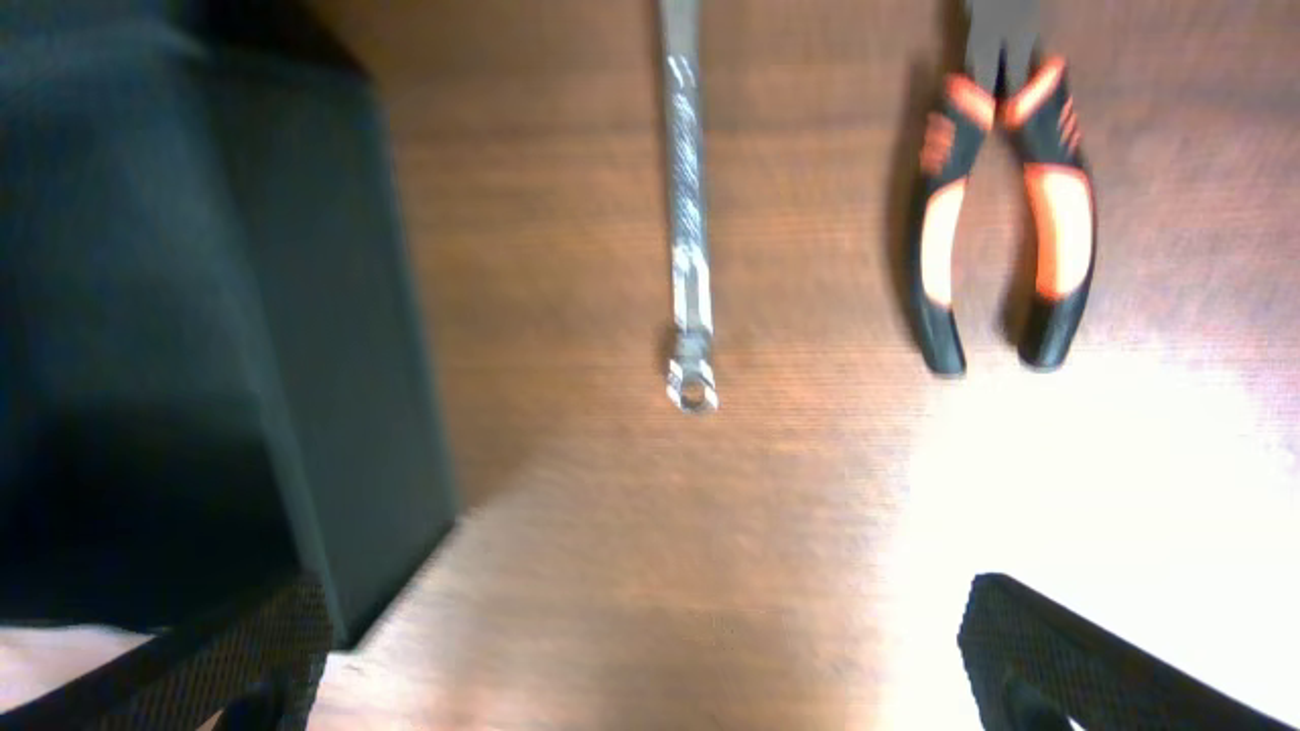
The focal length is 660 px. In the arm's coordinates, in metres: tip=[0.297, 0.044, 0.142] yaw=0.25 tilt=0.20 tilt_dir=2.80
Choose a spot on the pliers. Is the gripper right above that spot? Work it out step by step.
Pliers: at (1036, 118)
Where the gripper would land: (717, 328)
Offset right in the picture ≈ 0.089 m
Offset up in the picture ≈ 0.070 m
Picture right, in the arm's axes = (cos(yaw), sin(yaw)) = (cos(0.25), sin(0.25)) = (0.969, 0.247)
Picture up, in the arm's axes = (-sin(yaw), cos(yaw)) = (-0.247, 0.969)
Move = offset right × picture right + offset up × picture up = 0.089 × (0.969, 0.247) + 0.070 × (-0.247, 0.969) = (0.069, 0.090) m
New position = tip + move = (0.297, 0.044) + (0.069, 0.090) = (0.366, 0.134) m
Length of the move = √(0.069² + 0.090²) = 0.113 m
Lined up (within 0.02 m)? 0.113 ≥ 0.02, so no
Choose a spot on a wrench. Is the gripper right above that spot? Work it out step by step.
Wrench: at (693, 392)
Where the gripper would land: (717, 328)
Offset right in the picture ≈ -0.008 m
Offset up in the picture ≈ -0.026 m
Picture right, in the arm's axes = (cos(yaw), sin(yaw)) = (cos(0.25), sin(0.25)) = (0.969, 0.247)
Picture up, in the arm's axes = (-sin(yaw), cos(yaw)) = (-0.247, 0.969)
Move = offset right × picture right + offset up × picture up = -0.008 × (0.969, 0.247) + (-0.026) × (-0.247, 0.969) = (-0.001, -0.027) m
New position = tip + move = (0.297, 0.044) + (-0.001, -0.027) = (0.296, 0.017) m
Length of the move = √((-0.001)² + (-0.027)²) = 0.027 m
Lined up (within 0.02 m)? 0.027 ≥ 0.02, so no
